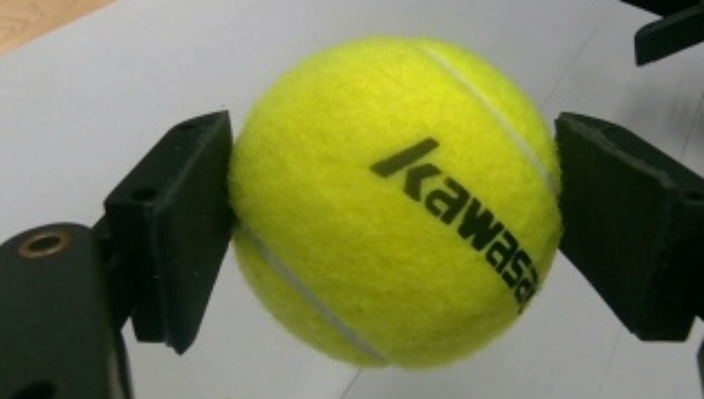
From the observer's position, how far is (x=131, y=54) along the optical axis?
12.76 inches

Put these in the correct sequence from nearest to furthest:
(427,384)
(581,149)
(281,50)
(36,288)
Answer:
(36,288) < (581,149) < (427,384) < (281,50)

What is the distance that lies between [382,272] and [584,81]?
1.140ft

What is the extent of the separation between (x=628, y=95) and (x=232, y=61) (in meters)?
0.287

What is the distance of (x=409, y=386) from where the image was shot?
0.210 m

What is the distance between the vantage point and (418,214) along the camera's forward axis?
0.066 metres

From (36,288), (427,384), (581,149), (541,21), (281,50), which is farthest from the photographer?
(541,21)

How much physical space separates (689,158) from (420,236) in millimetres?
332

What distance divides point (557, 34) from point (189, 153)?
1.272 ft

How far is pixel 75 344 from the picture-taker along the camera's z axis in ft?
0.180

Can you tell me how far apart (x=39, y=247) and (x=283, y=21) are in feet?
1.064

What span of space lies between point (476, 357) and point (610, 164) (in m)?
0.160

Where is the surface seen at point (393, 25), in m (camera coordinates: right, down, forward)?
(0.032, -0.135, 0.375)

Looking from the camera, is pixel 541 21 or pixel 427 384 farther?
pixel 541 21

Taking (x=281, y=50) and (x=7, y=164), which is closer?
(x=7, y=164)

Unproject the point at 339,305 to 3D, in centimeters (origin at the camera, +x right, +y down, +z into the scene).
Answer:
(-0.2, 1.6, 7.2)

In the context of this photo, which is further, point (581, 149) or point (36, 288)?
point (581, 149)

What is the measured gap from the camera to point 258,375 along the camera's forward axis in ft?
0.679

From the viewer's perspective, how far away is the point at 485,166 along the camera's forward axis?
2.70 inches

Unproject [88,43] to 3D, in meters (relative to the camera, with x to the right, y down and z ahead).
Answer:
(-0.178, -0.106, 0.329)

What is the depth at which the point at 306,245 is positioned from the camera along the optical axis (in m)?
0.070

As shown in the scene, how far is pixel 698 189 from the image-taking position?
71mm

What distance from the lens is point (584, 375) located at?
22.0 cm
